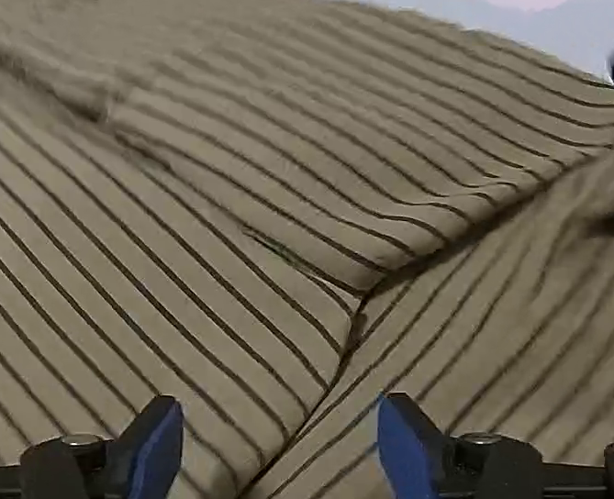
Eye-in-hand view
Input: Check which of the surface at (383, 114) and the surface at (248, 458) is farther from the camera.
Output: the surface at (383, 114)
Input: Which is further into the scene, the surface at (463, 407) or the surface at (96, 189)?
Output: the surface at (96, 189)
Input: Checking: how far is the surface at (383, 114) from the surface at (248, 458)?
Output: around 15.5 centimeters
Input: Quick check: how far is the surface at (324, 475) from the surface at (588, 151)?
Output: around 16.8 centimeters
